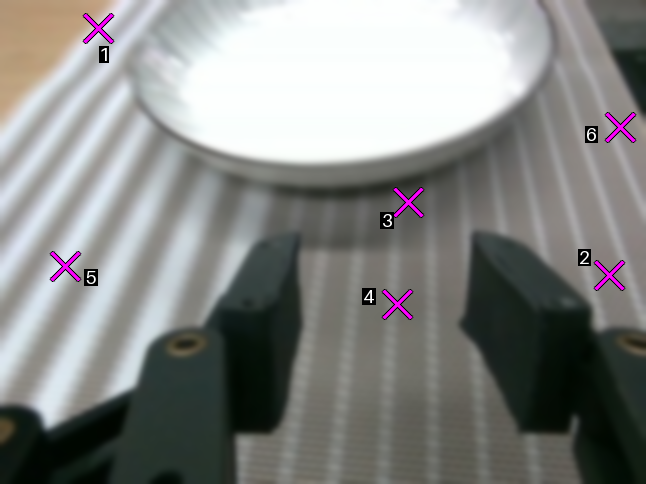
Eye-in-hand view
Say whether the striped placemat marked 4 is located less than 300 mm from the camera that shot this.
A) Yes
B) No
A
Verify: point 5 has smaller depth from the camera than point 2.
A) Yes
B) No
B
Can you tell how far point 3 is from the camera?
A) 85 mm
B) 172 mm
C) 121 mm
B
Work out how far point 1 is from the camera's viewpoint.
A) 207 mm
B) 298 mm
B
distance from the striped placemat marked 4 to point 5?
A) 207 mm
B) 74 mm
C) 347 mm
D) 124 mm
D
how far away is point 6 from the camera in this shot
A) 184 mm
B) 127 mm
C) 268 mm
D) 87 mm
A
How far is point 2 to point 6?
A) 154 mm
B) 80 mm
B
